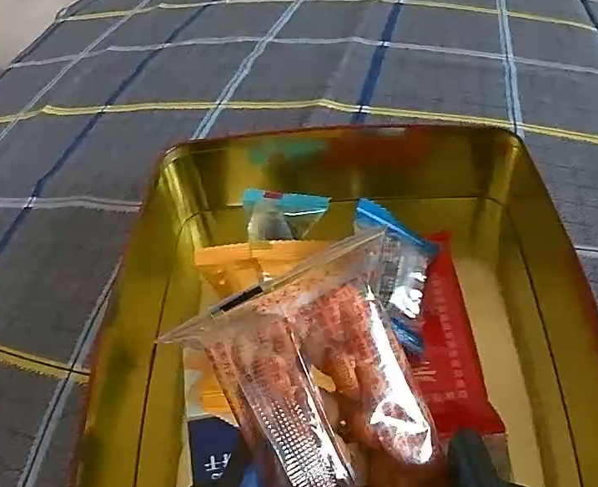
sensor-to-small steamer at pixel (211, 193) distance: no small steamer visible
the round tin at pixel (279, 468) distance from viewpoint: round tin not found
open gold tin (x, y): (565, 278)
lens-to-pixel (143, 317) distance: 210mm
